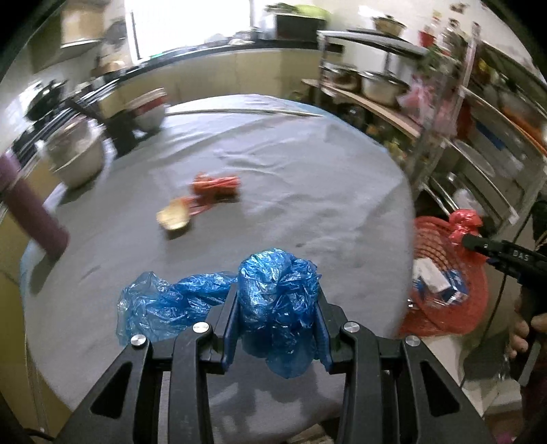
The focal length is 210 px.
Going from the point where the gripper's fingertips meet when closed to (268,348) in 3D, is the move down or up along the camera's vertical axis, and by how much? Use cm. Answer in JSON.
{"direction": "down", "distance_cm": 2.6}

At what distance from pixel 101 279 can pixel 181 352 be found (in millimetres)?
242

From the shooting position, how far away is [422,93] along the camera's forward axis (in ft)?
1.422

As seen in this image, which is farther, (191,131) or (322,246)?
(191,131)

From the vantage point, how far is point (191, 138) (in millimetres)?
399

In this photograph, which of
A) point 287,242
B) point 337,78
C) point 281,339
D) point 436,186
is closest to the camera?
point 281,339

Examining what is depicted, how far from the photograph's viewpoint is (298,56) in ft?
3.572

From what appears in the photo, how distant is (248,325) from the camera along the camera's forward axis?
96 millimetres

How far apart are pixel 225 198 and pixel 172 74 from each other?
135.3cm

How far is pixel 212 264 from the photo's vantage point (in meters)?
0.222

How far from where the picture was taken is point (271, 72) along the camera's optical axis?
3.801 feet

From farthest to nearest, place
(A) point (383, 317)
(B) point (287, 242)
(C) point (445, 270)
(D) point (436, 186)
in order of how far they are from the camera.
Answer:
(D) point (436, 186)
(C) point (445, 270)
(B) point (287, 242)
(A) point (383, 317)

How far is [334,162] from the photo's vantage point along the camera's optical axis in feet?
1.089

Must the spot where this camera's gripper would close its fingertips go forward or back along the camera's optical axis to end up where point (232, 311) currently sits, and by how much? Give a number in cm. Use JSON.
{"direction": "back", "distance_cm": 3.9}

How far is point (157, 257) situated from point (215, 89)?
1.405 meters

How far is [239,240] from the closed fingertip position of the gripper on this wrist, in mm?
120

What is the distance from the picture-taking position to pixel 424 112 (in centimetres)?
44.0

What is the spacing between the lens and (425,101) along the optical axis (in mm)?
430

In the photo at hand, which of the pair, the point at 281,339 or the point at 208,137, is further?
the point at 208,137

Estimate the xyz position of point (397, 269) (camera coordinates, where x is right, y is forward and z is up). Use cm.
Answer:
(14.6, 21.2, -4.3)

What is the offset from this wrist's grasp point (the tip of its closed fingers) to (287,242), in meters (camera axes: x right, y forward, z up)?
(0.017, 0.108, 0.024)

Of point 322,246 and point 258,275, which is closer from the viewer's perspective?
point 258,275

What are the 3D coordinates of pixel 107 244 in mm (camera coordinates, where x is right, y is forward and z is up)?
(-242, 237, -17)

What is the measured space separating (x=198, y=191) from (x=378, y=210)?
250 millimetres

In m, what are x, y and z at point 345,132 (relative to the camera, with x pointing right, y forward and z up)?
(0.154, 0.387, 0.214)

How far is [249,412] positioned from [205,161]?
0.367 m

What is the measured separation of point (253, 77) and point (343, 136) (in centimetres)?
120.9
